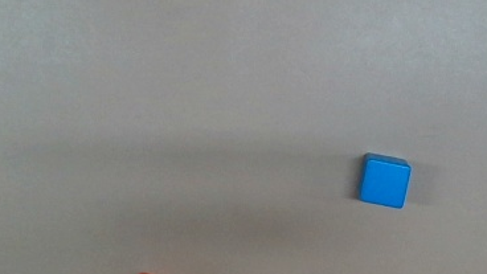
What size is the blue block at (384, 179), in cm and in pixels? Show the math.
Physical span ~ 5.5 cm
Opposite edges: (379, 204), (389, 156)
Apparent span = sqrt((389 - 379)**2 + (204 - 156)**2) = 49 px
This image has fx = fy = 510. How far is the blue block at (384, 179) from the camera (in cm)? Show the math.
Distance from the camera = focal length * physical span / apparent span = 510 * 5.5 / 49 = 57.2 cm
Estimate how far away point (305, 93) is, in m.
0.614
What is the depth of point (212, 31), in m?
0.610
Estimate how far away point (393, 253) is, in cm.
63.5
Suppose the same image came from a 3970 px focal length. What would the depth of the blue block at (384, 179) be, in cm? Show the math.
Distance from the camera = focal length * physical span / apparent span = 3970 * 5.5 / 49 = 445.6 cm
